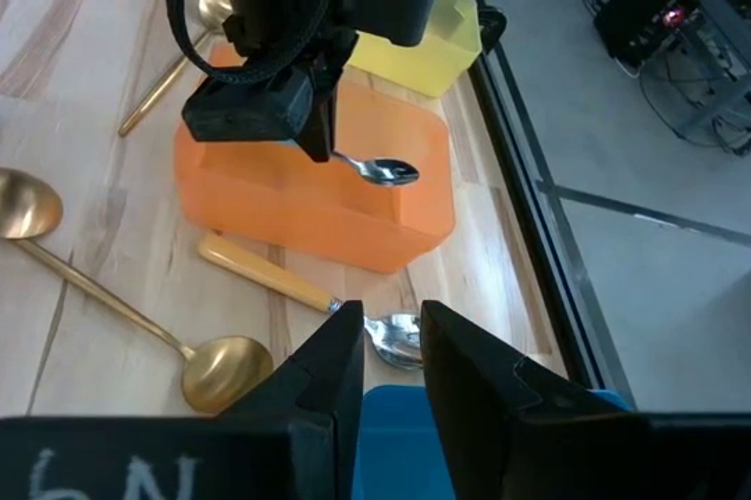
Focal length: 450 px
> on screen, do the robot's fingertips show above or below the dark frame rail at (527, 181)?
Below.
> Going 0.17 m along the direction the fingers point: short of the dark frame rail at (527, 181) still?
Yes.
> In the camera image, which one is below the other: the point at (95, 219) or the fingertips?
The fingertips.
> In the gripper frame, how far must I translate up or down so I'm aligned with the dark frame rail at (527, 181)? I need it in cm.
4.3 cm down.
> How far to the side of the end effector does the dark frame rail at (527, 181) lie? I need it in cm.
15.8 cm right.
